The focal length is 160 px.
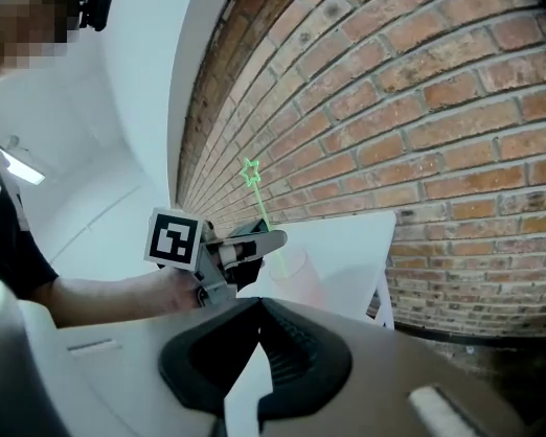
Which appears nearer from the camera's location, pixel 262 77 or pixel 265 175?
pixel 262 77

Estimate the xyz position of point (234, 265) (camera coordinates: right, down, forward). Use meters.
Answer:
(-0.049, 0.060, 0.194)

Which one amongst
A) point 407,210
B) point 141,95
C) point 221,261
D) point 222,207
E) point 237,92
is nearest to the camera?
point 221,261

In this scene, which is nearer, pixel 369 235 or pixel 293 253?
pixel 293 253

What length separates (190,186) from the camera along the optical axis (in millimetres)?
1361

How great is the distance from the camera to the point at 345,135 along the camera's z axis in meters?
0.330

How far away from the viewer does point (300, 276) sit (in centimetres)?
25.1

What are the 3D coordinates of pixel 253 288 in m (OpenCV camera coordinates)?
(-0.054, 0.201, 0.429)

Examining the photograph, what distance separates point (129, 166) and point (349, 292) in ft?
11.349

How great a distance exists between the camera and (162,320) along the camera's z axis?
0.200 feet

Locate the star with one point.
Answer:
[250,171]

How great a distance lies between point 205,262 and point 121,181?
326.9cm

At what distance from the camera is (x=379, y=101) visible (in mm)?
241

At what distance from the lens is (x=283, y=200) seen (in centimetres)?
62.3

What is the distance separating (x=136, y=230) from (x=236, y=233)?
2.577m

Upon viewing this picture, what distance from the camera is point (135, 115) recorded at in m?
0.814

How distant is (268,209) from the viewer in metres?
0.738

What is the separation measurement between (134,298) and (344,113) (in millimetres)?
492
